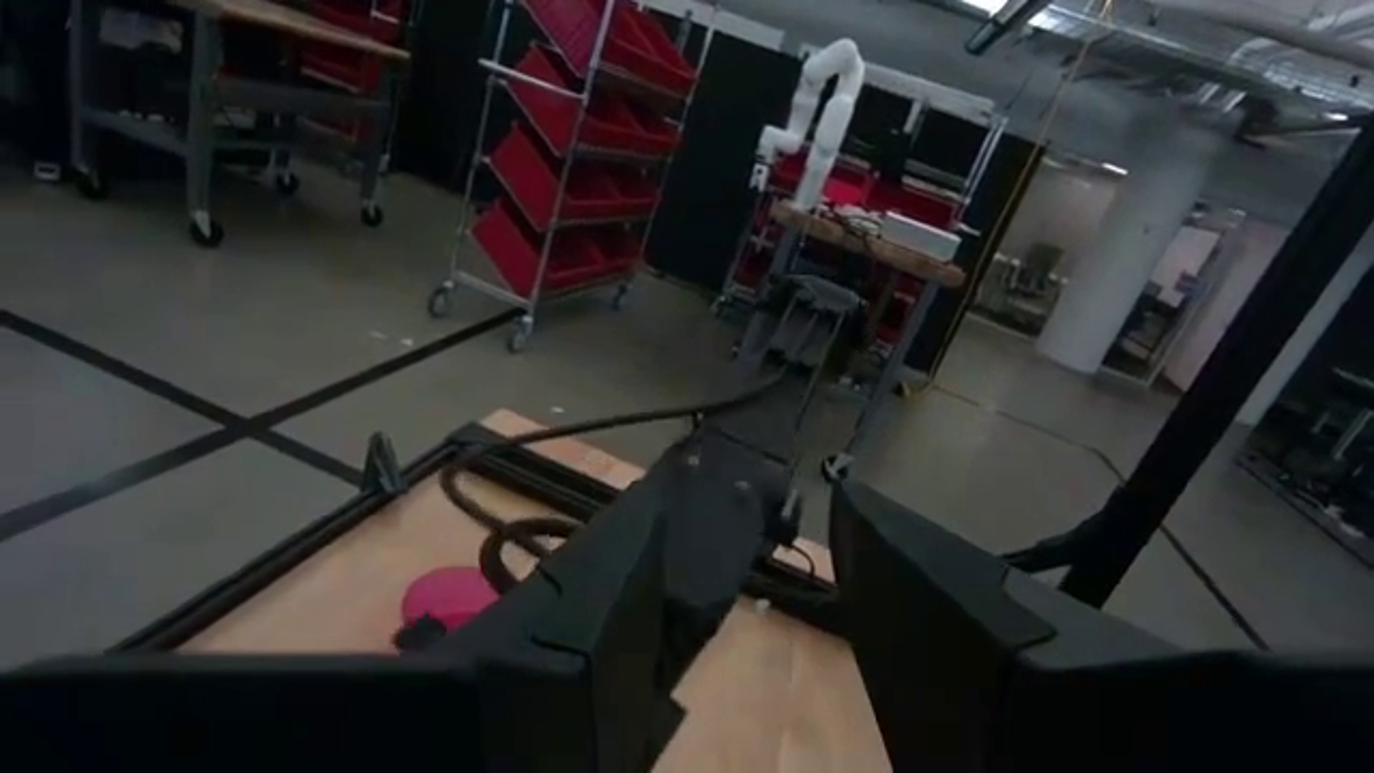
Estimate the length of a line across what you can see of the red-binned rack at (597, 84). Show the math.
Real size ≈ 92.9 cm
Edge pixels: (474, 149), (658, 201)
Apparent size = sqrt((658 - 474)^2 + (201 - 149)^2) = 191 px
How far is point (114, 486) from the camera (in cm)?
161.2
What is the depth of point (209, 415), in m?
1.959
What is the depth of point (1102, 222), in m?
5.225
